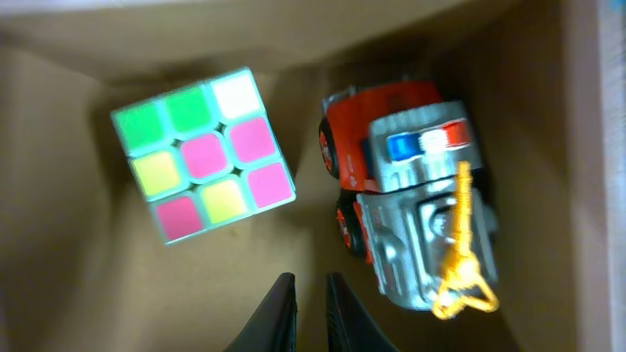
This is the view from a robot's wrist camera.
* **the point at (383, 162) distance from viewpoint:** 12.4 centimetres.
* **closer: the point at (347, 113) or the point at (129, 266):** The point at (347, 113).
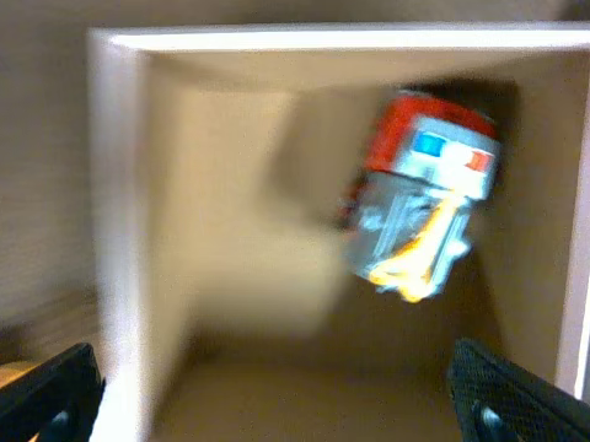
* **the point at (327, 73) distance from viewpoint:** 20.4 centimetres.
